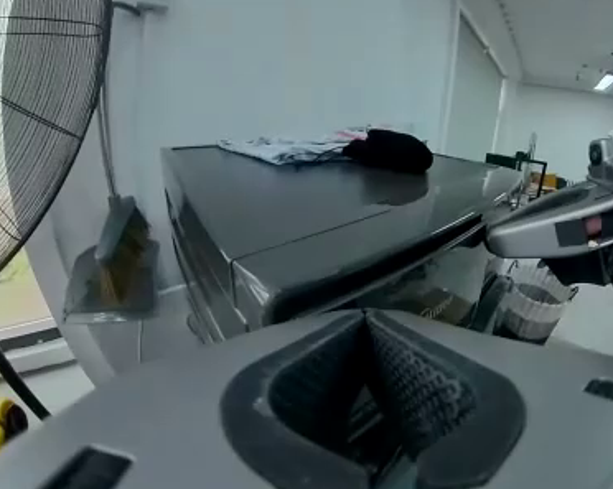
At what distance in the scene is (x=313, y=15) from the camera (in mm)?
757

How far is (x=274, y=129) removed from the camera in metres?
0.894

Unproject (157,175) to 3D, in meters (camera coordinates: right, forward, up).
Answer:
(-0.452, 0.700, 0.186)

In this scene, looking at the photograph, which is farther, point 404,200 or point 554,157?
point 554,157

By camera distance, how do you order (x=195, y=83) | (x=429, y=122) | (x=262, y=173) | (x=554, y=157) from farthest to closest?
(x=554, y=157) → (x=429, y=122) → (x=195, y=83) → (x=262, y=173)

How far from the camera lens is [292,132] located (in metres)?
0.954

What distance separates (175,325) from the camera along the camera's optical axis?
2.127 ft

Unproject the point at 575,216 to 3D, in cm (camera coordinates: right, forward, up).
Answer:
(17.4, 10.6, 0.8)

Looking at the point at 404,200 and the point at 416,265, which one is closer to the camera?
the point at 416,265

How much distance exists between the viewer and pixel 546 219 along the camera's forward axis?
0.122m

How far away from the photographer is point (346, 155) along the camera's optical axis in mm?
377

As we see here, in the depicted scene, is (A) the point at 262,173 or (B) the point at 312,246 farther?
(A) the point at 262,173

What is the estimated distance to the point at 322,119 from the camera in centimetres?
102.4

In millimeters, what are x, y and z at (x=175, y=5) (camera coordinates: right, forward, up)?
(-424, 494, 642)

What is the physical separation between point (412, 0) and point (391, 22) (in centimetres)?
36.6

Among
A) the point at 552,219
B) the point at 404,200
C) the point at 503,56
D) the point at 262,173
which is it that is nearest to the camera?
the point at 552,219

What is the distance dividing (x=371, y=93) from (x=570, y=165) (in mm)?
5796

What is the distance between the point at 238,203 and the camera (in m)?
0.199

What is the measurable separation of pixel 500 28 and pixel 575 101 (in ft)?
11.295

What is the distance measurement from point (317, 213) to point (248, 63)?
817mm

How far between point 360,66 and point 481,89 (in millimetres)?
3352

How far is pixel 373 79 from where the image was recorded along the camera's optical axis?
113.2cm

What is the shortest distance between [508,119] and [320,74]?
565.4 centimetres
